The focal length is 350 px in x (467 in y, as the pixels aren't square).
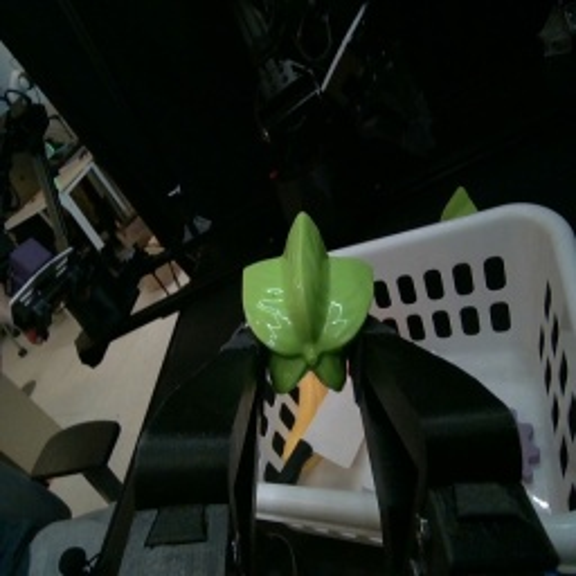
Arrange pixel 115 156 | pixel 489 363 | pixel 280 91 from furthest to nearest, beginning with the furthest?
pixel 115 156 > pixel 280 91 > pixel 489 363

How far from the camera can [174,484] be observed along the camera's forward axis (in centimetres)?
7.1

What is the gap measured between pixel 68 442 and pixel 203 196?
0.394 m

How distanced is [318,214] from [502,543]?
0.403 metres

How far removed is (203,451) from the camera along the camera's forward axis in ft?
0.236

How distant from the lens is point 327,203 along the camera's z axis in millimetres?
445

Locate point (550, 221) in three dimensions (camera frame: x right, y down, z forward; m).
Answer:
(0.169, -0.031, 0.226)

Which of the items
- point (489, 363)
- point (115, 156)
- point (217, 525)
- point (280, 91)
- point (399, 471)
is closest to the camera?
point (217, 525)

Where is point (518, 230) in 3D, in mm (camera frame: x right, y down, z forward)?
(161, -29, 246)

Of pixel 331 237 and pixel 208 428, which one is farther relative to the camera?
pixel 331 237

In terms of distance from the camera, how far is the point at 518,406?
0.863ft

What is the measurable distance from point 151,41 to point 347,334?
0.524 m

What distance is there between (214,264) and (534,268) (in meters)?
0.473

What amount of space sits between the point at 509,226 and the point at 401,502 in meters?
0.207

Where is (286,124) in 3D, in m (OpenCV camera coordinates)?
(-0.004, -0.148, 0.432)

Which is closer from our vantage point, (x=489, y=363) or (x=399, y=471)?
(x=399, y=471)

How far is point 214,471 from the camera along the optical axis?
71mm

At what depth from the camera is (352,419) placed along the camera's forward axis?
0.316m

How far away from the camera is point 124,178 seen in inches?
23.80

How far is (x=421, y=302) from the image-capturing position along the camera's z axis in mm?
297

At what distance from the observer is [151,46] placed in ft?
1.647

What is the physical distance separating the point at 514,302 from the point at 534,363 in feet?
0.126

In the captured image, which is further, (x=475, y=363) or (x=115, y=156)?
(x=115, y=156)
